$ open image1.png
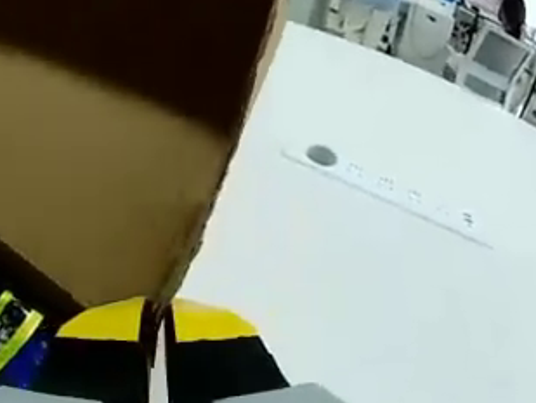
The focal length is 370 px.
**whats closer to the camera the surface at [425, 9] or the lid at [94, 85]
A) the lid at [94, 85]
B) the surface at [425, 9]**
A

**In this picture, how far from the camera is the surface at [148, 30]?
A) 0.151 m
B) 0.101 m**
A

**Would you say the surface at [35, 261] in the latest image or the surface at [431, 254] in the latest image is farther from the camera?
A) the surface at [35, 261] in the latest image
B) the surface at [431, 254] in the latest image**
B

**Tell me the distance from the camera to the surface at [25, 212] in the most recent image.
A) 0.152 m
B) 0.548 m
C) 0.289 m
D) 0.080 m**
A

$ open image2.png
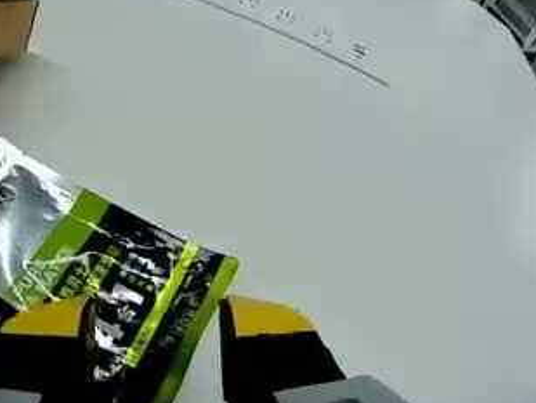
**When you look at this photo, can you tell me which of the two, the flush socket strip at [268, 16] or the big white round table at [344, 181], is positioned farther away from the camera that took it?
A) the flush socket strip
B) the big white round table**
A

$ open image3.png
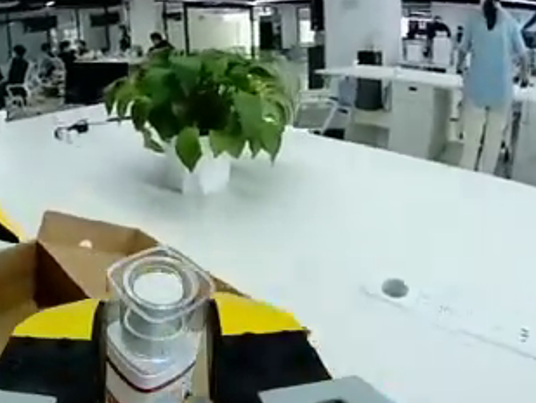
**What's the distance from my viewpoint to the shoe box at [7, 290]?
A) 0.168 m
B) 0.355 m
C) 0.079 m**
B

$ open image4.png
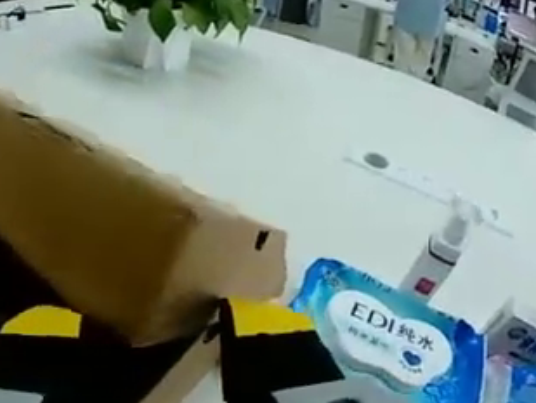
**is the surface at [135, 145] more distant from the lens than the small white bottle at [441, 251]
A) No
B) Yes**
B

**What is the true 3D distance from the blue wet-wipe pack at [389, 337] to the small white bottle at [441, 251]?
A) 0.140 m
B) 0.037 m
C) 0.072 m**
C

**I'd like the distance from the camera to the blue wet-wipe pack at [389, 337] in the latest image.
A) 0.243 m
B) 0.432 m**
A

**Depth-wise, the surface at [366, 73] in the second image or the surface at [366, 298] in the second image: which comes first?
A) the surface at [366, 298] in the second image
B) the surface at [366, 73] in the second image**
A

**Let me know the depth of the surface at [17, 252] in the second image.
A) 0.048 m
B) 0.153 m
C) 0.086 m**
B

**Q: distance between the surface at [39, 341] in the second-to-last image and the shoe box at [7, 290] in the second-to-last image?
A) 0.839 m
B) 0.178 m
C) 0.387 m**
C

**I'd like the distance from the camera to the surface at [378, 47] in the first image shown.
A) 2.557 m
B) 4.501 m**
A

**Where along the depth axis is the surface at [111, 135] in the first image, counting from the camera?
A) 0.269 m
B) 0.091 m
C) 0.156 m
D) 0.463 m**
C

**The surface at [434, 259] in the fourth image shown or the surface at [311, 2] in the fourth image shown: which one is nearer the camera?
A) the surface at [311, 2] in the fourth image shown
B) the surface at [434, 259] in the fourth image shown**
B

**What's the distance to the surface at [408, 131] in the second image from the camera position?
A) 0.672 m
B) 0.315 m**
B

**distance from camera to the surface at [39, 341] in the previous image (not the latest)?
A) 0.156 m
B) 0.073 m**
B

